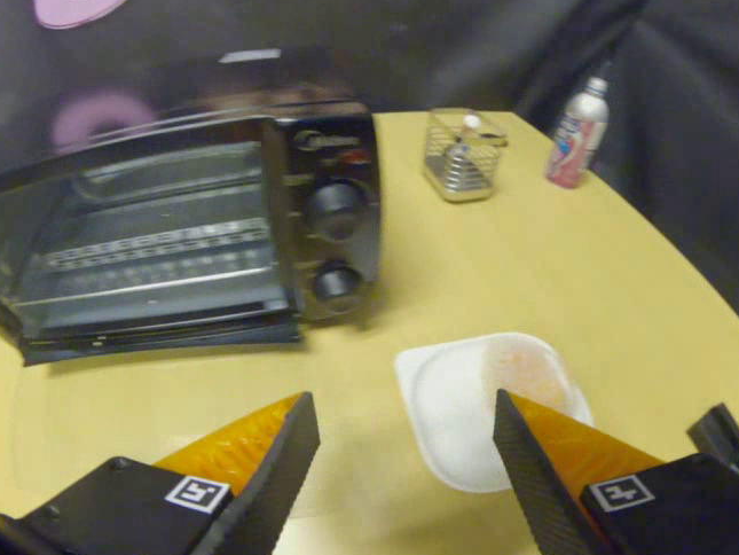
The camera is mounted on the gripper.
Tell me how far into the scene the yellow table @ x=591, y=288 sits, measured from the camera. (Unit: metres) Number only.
0.341
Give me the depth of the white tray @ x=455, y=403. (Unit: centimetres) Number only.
25.3
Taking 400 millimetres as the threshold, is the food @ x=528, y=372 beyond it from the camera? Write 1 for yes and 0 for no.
0
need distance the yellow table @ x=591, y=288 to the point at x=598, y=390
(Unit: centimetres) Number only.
13.4
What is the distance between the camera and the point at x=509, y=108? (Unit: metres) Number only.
0.704
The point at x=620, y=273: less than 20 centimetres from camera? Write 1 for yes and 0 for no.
0
